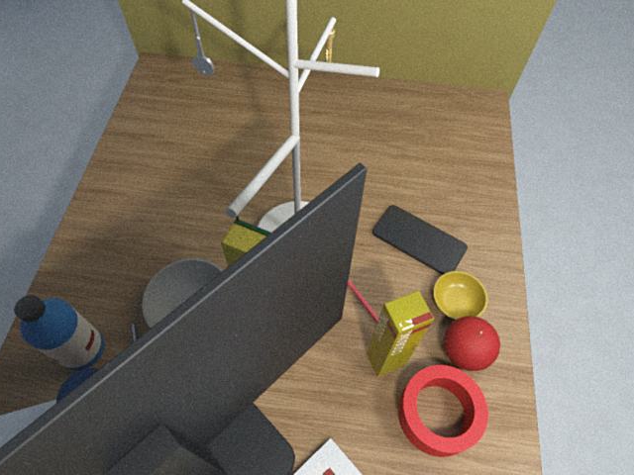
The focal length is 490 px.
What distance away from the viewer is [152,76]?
1010 mm

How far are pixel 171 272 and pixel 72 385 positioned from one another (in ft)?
0.73

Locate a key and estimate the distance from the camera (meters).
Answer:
(202, 61), 0.552 meters

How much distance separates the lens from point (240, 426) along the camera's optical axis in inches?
25.93

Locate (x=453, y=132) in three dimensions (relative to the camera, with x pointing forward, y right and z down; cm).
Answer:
(94.6, 26.4, -20.5)

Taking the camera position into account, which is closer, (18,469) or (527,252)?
(18,469)

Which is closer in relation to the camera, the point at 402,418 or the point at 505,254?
the point at 402,418

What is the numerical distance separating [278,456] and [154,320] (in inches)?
10.44

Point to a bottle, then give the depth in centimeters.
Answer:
(58, 332), 60.7 centimeters

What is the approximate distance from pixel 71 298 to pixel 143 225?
160mm

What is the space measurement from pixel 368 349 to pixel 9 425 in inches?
18.93

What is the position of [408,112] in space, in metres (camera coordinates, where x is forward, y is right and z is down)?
(0.971, 0.182, -0.249)

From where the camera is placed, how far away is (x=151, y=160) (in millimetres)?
898

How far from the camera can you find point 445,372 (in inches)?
26.06

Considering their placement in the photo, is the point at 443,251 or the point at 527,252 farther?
the point at 527,252

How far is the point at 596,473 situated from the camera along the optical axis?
1285mm

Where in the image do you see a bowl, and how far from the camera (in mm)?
(460,295), 768 mm

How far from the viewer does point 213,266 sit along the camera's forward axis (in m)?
0.76

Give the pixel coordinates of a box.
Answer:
[398,332]

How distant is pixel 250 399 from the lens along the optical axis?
0.57m

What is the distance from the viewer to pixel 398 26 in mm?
914
